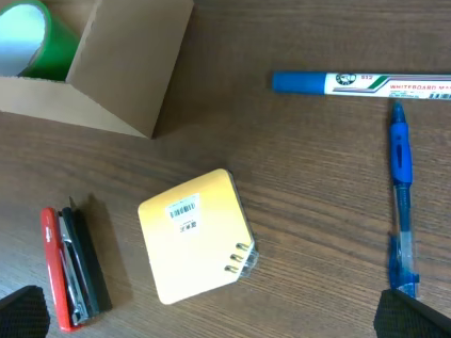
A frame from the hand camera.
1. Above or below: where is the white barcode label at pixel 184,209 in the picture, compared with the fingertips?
above
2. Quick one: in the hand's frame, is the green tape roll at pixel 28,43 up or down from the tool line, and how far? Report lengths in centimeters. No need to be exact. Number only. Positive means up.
5
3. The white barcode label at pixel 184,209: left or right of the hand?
left
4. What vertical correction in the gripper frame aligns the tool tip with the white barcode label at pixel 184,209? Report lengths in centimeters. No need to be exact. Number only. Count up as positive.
-6
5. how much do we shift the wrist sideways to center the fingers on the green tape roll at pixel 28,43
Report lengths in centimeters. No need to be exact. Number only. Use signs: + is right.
-18
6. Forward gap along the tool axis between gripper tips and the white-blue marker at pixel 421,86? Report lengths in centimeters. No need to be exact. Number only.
16
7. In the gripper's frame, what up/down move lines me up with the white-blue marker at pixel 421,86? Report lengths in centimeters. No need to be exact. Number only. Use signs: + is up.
3
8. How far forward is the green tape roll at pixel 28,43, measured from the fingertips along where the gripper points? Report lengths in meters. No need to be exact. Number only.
0.28
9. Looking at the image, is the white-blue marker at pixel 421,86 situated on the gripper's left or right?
right
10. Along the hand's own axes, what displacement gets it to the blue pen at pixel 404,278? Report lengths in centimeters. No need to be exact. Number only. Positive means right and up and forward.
(12, -7, 9)
